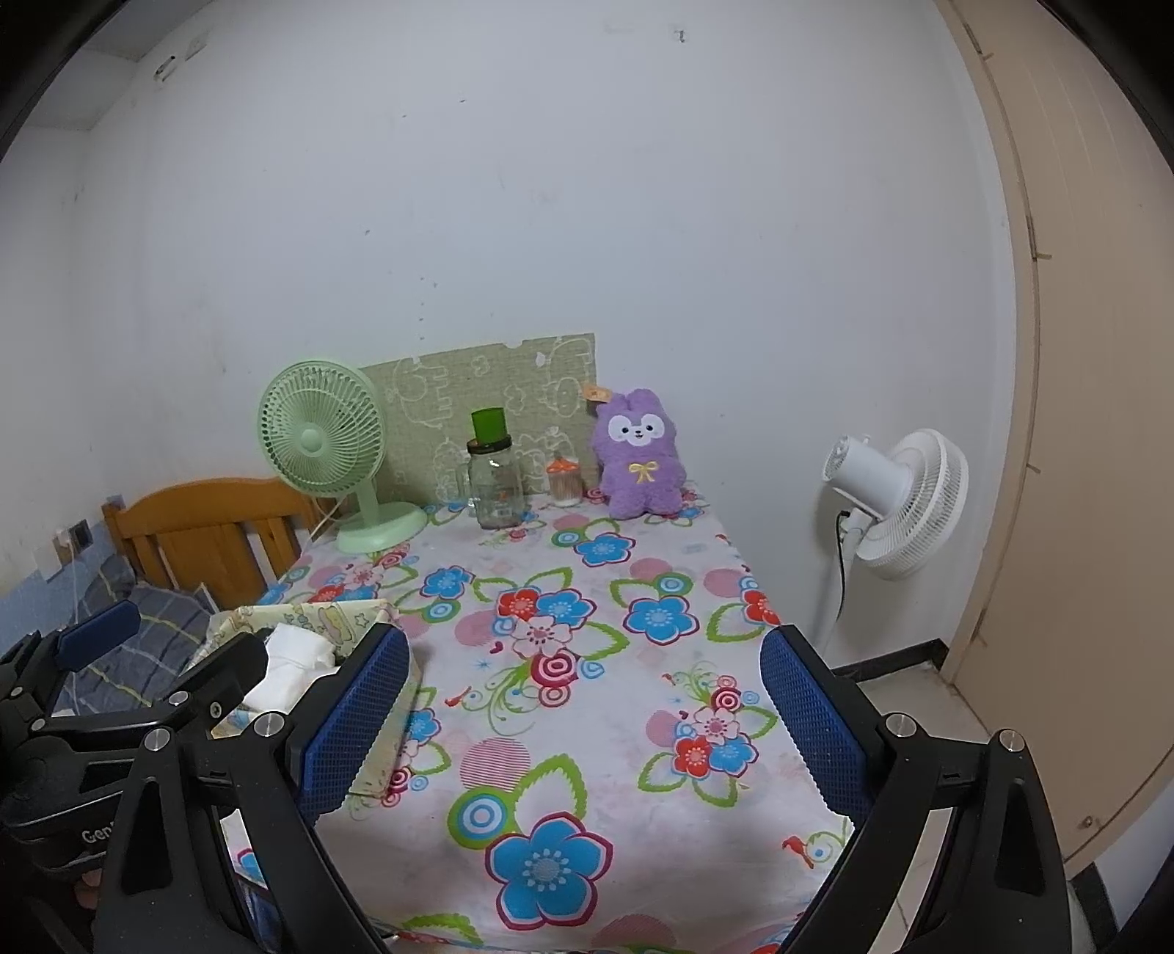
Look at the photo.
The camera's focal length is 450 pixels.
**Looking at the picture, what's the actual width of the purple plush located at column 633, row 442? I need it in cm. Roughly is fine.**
13

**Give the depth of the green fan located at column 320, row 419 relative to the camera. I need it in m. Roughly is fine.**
0.56

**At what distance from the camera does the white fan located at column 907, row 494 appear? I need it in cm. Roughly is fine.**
64

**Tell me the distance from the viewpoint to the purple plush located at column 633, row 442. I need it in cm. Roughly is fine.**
70

